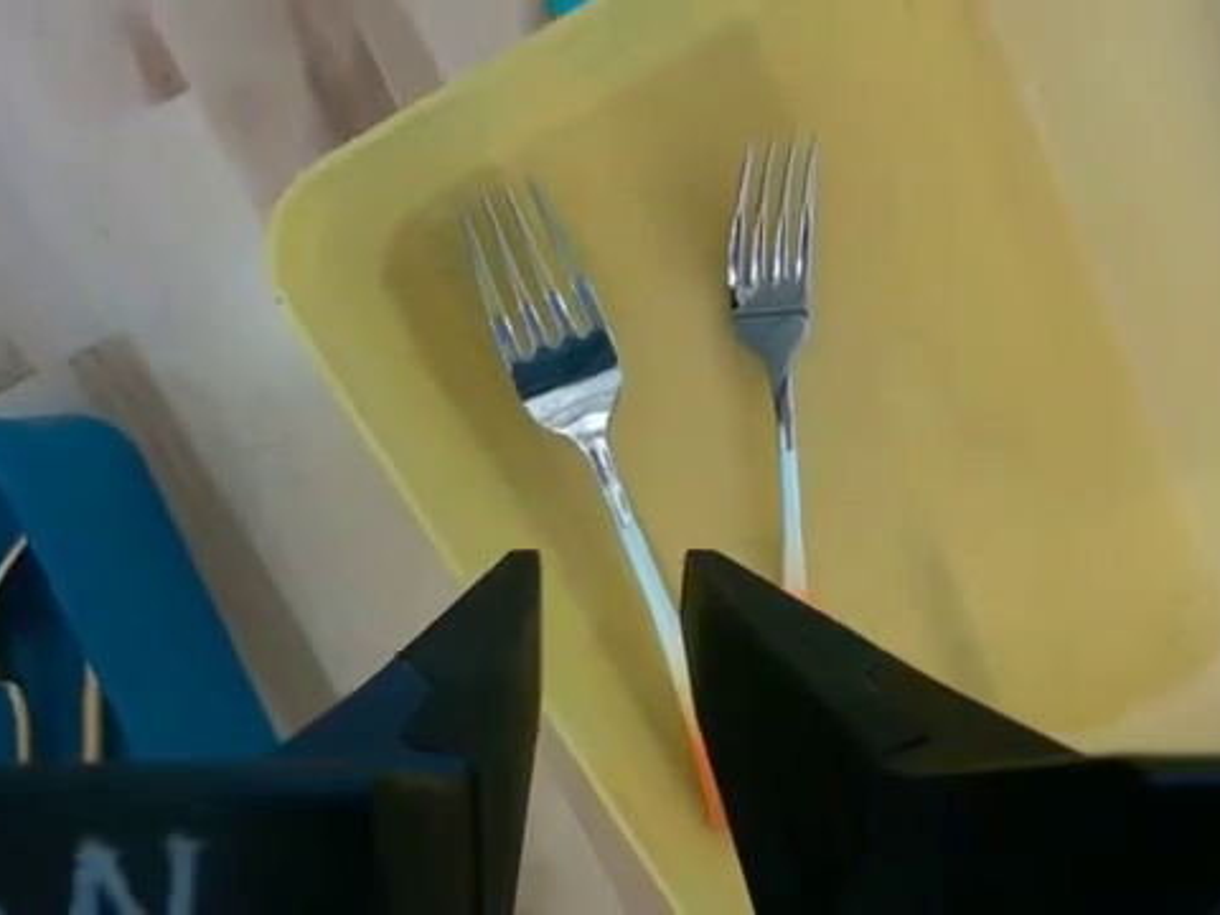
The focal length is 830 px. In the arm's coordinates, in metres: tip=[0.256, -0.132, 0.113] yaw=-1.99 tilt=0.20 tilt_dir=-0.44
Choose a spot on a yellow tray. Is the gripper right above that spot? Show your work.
Yellow tray: pixel (1015, 382)
Where the gripper would land: (592, 459)
Error right in the picture ≈ 0.117 m
Error up in the picture ≈ 0.019 m
Picture right, in the arm's axes = (cos(yaw), sin(yaw)) = (cos(-1.99), sin(-1.99)) = (-0.407, -0.913)
Picture up, in the arm's axes = (-sin(yaw), cos(yaw)) = (0.913, -0.407)
Move = error right * picture right + error up * picture up = 0.117 * (-0.407, -0.913) + 0.019 * (0.913, -0.407) = (-0.030, -0.115) m
Target = tip + move = (0.256, -0.132) + (-0.030, -0.115) = (0.226, -0.247) m
Distance to move = sqrt((-0.030)^2 + (-0.115)^2) = 0.119 m
Lined up (within 0.02 m)? 0.119 >= 0.02, so no
